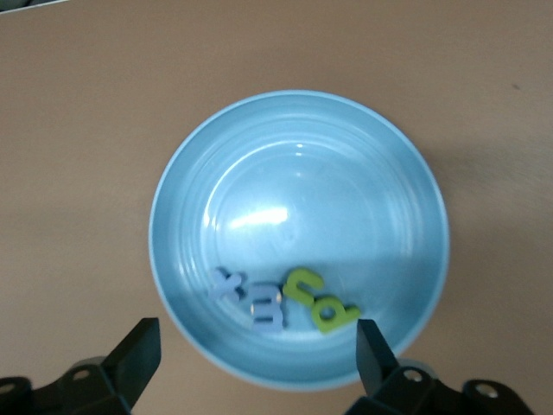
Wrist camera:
Farther one, the point at (106, 388) or the point at (199, 97)?
point at (199, 97)
Give the depth of the blue plate at (298, 156) relative to the camera. Answer in mm. Leave out the unit.
238
Depth reading at the point at (326, 118) in mm? Leave out the unit.
224
Estimate the distance between the camera and the point at (439, 105). Answer in mm. Leave out the unit.
228
